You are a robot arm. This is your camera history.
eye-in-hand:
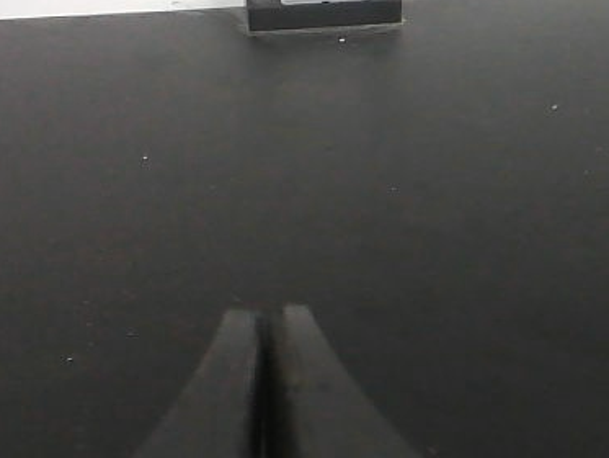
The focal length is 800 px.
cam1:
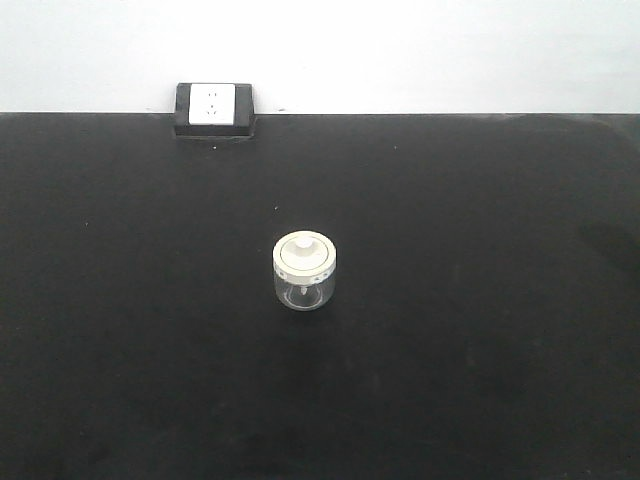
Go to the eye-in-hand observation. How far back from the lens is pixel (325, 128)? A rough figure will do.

55 cm

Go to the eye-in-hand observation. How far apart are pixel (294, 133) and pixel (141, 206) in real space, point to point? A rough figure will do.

13 cm

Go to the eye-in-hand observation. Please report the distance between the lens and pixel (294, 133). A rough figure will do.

55 cm

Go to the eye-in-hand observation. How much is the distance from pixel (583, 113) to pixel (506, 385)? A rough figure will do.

29 cm

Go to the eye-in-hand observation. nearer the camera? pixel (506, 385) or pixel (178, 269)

pixel (506, 385)

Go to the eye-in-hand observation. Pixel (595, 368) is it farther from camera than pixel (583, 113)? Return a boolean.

false

